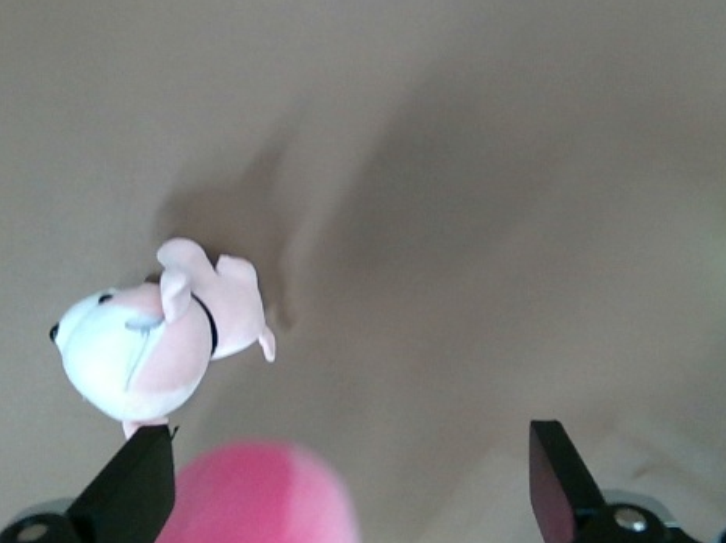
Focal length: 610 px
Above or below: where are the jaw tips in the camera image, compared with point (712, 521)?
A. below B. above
B.
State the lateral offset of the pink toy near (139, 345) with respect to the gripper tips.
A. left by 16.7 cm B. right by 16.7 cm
A.
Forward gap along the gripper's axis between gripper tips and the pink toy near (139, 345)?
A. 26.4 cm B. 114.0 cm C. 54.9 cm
A.
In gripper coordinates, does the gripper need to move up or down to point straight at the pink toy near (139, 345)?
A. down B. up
A.
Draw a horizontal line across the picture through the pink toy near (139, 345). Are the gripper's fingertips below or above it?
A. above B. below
B.
